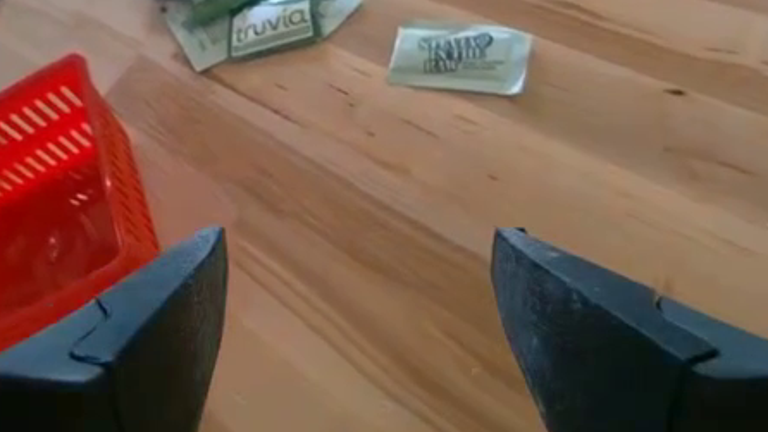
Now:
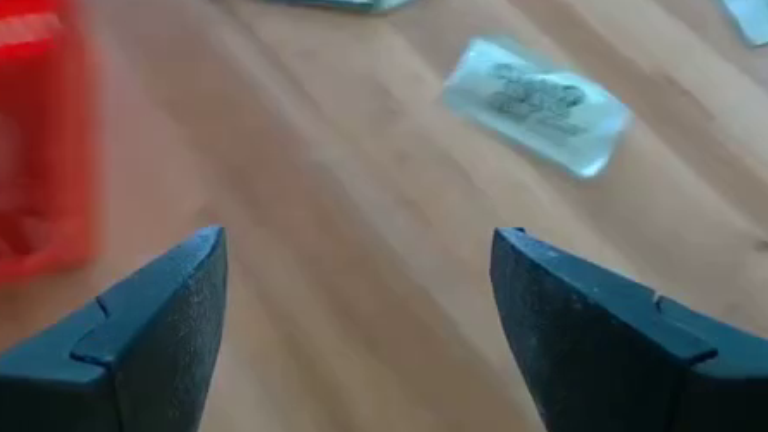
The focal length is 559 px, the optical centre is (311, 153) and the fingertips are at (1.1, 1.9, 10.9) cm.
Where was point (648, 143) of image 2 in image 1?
[554, 51]
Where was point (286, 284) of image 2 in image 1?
[312, 253]
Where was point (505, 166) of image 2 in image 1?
[449, 110]
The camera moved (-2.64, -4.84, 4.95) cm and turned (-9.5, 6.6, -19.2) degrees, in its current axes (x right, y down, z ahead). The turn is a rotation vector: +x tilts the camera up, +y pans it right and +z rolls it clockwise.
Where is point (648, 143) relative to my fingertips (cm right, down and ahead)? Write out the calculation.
Same point in image 1: (554, 51)
Lens distortion: small
Without the rotation = (554, 51) rotated by (9.5, -6.6, 19.2) degrees = (523, 36)
Parallax in x = 523 - 648 = -125 px
Pixels from centre = 523 - 311 = 212 px
Depth = (focal length * move right - pixels from centre * move ahead) / parallax = (559 * (-2.64) - 212 * 4.95) / (-125) = (-1475.76 - 1049.4) / (-125) = -2525.16 / (-125) = 20.2 cm
Right of the camera = (x - centre x) * depth / focal length = (648 - 311) * 20.2 / 559 = 12.2 cm
Down from the camera = (y - centre y) * depth / focal length = (143 - 153) * 20.2 / 559 = -0.4 cm
Offset = (right, down, depth) - fingertips = (12.2, -0.4, 20.2) - (1.1, 1.9, 10.9) = (11.1, -2.3, 9.3) cm
Between the fingers? no
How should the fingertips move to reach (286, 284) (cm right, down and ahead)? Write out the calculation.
Same point in image 1: (312, 253)
Lens distortion: small
Without the rotation = (312, 253) rotated by (9.5, -6.6, 19.2) degrees = (231, 145)
Parallax in y = 145 - 284 = -139 px
Pixels from centre = 145 - 153 = -8 px
Depth = (focal length * move down - pixels from centre * move ahead) / parallax = (559 * (-4.84) - (-8) * 4.95) / (-139) = (-2705.56 - (-39.6)) / (-139) = -2665.96 / (-139) = 19.2 cm
Right of the camera = (x - centre x) * depth / focal length = (286 - 311) * 19.2 / 559 = -0.9 cm
Down from the camera = (y - centre y) * depth / focal length = (284 - 153) * 19.2 / 559 = 4.5 cm
Offset = (right, down, depth) - fingertips = (-0.9, 4.5, 19.2) - (1.1, 1.9, 10.9) = (-2.0, 2.6, 8.3) cm
Between the fingers? no
